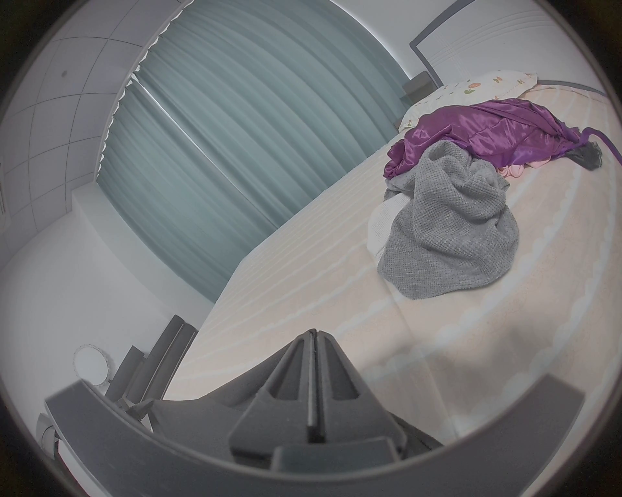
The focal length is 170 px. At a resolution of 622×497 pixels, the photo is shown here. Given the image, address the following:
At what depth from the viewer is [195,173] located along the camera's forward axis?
4.314 feet

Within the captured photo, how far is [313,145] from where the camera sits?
3.870ft

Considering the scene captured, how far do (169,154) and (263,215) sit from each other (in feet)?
3.826

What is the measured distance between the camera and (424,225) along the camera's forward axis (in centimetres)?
15.6

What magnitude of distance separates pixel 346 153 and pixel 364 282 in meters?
1.248

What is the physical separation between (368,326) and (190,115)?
1.871 m

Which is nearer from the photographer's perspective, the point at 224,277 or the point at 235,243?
the point at 235,243

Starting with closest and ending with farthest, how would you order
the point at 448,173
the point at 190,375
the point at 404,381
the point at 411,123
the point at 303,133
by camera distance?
1. the point at 404,381
2. the point at 448,173
3. the point at 190,375
4. the point at 411,123
5. the point at 303,133

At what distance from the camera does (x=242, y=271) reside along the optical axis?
1009 millimetres

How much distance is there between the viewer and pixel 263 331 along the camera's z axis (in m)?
0.349

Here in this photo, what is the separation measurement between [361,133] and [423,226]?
4.337 ft

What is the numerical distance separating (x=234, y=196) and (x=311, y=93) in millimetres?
1084

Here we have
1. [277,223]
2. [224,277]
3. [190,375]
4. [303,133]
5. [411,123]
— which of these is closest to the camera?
[190,375]

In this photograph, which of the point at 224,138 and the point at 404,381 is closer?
the point at 404,381

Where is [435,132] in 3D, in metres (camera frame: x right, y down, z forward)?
(0.178, -0.165, 0.174)

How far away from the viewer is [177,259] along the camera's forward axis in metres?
1.886

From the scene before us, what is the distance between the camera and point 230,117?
1.062 m

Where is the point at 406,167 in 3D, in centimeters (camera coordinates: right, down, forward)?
(16.3, -13.6, 24.4)

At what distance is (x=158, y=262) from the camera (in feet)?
6.165

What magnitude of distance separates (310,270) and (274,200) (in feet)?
3.807

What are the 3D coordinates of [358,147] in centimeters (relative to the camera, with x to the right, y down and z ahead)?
(37.8, -78.7, 116.6)

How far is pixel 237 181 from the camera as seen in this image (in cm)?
134.7

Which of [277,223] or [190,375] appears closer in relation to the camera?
[190,375]
